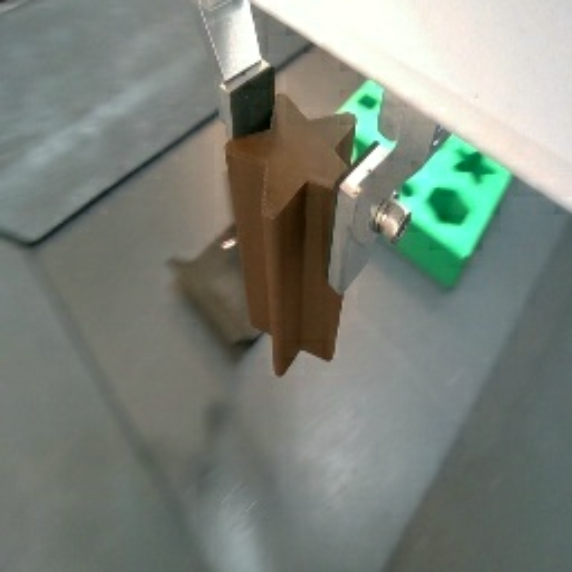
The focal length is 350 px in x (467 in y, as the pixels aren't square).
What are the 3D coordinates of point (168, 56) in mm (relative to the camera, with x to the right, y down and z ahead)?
(-176, -273, 550)

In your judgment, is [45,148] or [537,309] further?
[45,148]

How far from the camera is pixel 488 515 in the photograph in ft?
0.911

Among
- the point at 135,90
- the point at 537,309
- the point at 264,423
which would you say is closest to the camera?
the point at 264,423

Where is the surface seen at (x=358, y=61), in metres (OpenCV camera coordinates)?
(0.019, -0.041, 0.085)

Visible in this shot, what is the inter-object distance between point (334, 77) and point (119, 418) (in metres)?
0.550

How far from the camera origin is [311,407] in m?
0.371

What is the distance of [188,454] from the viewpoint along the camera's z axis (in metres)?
0.351

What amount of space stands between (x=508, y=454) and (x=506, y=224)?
27.4cm

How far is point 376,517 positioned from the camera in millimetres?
325

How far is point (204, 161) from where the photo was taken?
541mm

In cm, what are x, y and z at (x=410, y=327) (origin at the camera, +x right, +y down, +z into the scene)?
(15.4, 3.7, 41.1)

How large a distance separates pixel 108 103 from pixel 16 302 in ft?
0.827

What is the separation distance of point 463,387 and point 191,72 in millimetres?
525

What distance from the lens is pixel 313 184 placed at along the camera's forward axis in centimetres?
11.9

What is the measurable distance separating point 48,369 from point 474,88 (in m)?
0.403

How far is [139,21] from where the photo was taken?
527mm

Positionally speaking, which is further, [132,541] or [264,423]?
[264,423]

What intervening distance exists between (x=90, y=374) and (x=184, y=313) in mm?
111

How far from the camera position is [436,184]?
443mm

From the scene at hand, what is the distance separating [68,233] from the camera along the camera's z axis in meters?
0.482

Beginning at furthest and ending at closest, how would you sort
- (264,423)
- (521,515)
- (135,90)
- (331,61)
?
(331,61) > (135,90) > (264,423) > (521,515)

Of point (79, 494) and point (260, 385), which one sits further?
point (260, 385)
